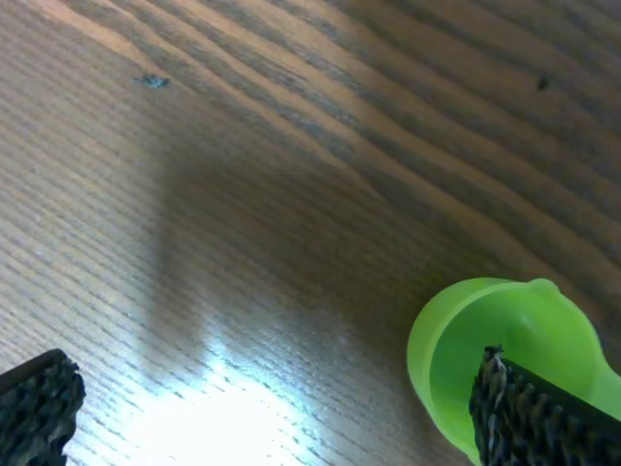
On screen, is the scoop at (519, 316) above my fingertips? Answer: Yes.
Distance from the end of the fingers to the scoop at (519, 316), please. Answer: From the fingertips, the distance to the scoop at (519, 316) comes to 3.0 in.
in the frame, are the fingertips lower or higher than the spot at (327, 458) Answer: The fingertips are higher in the frame.
